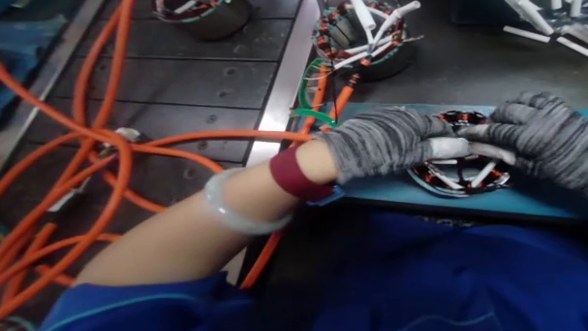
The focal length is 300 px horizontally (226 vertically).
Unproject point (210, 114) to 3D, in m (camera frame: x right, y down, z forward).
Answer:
(-0.119, -0.104, 0.530)

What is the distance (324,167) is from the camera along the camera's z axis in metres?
0.216

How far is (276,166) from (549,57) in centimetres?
35.5

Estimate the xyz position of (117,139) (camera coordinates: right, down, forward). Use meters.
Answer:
(-0.228, -0.056, 0.539)

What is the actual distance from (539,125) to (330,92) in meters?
0.285

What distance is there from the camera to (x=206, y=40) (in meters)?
0.557

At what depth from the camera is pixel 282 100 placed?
0.456 m

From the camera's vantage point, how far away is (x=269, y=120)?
458mm

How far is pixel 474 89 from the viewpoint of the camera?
31.5cm

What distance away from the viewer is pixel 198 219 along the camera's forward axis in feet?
0.891

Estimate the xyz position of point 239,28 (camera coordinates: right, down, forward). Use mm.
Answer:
(-92, -297, 525)

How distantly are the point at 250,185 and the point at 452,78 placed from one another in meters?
0.281

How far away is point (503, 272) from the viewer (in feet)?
0.911

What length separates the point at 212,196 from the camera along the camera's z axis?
26.3 cm

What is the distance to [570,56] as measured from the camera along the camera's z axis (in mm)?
260
